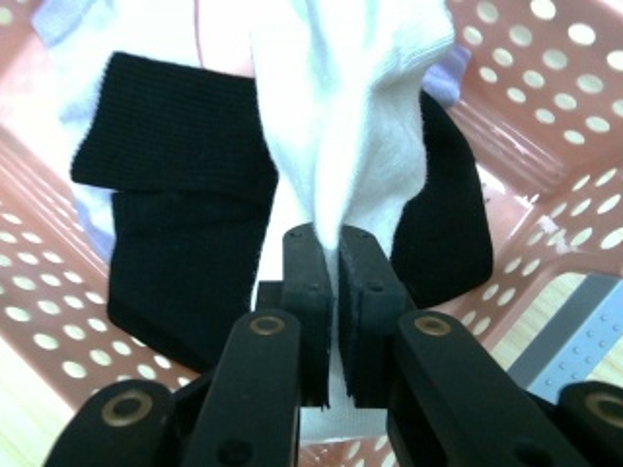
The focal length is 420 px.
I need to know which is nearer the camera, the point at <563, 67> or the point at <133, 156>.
The point at <563, 67>.
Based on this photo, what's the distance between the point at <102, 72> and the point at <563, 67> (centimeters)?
Around 21.1cm.
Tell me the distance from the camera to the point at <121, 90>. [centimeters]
Around 20.9cm.
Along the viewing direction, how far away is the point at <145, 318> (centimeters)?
Around 18.3cm.
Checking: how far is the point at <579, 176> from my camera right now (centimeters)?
Around 19.0cm.
